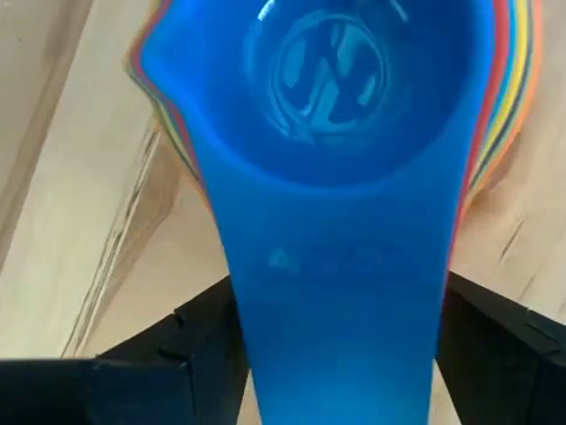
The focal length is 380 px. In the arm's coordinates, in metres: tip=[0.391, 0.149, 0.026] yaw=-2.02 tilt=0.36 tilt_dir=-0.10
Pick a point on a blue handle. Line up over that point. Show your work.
Blue handle: pixel (334, 272)
Spot straight below the gripper: (343, 278)
Offset right in the image ≈ -0.001 m
Offset up in the image ≈ 0.009 m
Image right, in the arm's axes = (cos(yaw), sin(yaw)) = (cos(-2.02), sin(-2.02)) = (-0.434, -0.901)
Image up, in the arm's axes = (-sin(yaw), cos(yaw)) = (0.901, -0.434)
Move = offset right * image right + offset up * image up = -0.001 * (-0.434, -0.901) + 0.009 * (0.901, -0.434) = (0.009, -0.003) m
Target = tip + move = (0.391, 0.149) + (0.009, -0.003) = (0.400, 0.146) m
Length of the move = sqrt(0.009^2 + (-0.003)^2) = 0.009 m
Lined up before the move (within 0.02 m)? 0.009 < 0.02, so yes
